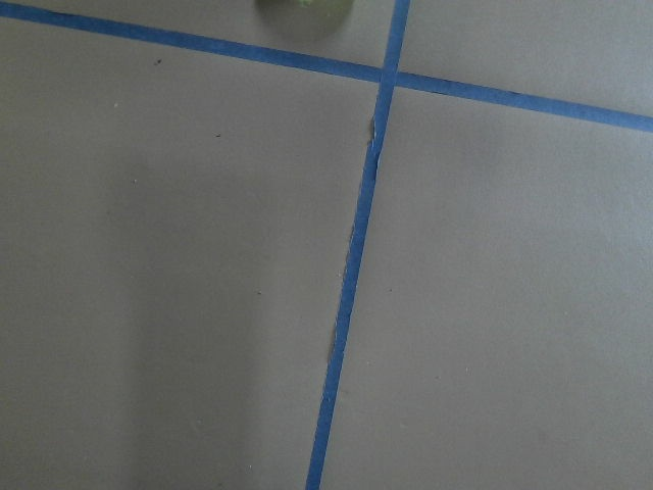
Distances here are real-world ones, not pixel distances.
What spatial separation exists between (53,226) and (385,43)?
0.267 meters

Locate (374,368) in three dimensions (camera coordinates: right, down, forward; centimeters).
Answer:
(3.5, 9.1, 34.5)

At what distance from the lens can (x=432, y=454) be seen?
0.350 m

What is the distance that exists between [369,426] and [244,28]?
298 millimetres

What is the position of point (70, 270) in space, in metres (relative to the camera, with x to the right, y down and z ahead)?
(-0.185, 0.019, 0.339)

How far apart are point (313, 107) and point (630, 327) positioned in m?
0.278

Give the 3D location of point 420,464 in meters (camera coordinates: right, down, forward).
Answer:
(0.069, 0.165, 0.351)

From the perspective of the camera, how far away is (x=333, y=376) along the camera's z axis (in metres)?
0.346

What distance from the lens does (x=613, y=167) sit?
33.3cm

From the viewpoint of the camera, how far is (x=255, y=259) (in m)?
0.339

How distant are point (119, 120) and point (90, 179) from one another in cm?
4.6

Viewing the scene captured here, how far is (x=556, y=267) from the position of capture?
33.9 centimetres

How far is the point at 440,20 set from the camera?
325 mm

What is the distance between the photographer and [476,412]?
348mm

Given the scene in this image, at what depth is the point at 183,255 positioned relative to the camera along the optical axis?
33.9cm

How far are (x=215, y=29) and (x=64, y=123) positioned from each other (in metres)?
0.125

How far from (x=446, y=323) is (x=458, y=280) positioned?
3.2cm

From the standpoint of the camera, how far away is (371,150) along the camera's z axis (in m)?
0.332
